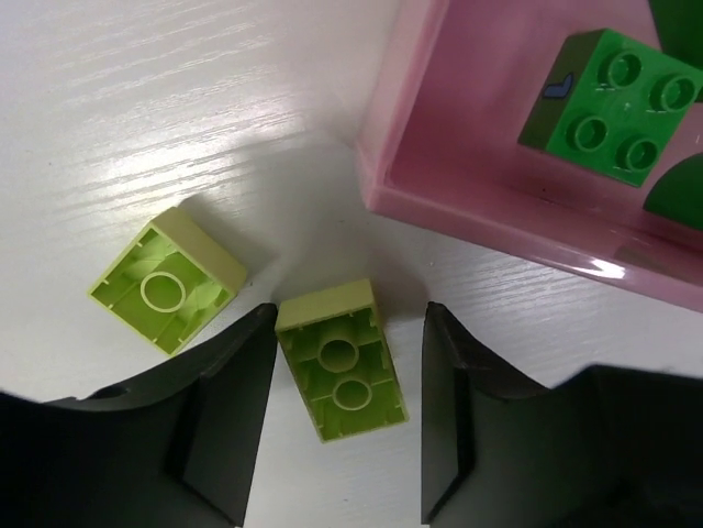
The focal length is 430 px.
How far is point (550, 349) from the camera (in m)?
0.164
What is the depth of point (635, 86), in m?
0.109
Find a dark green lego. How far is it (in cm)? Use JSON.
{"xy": [616, 98], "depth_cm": 11.0}
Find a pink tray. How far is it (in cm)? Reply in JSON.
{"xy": [447, 169], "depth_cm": 13.5}
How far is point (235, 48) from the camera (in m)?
0.123
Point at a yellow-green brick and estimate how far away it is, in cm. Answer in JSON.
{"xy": [174, 277], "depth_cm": 12.5}
